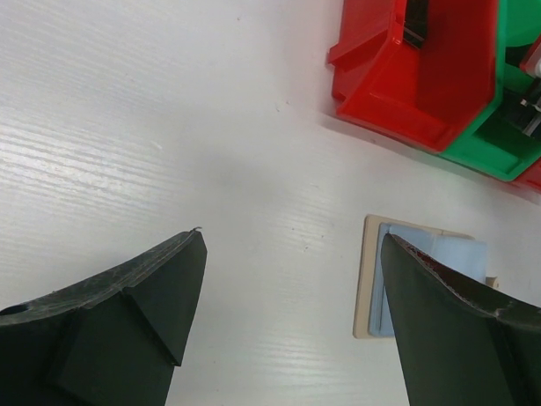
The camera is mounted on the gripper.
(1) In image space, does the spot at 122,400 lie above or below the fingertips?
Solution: below
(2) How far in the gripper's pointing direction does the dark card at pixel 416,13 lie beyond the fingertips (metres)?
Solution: 0.289 m
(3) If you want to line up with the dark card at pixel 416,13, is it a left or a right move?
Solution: right
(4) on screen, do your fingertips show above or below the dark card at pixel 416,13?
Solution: below
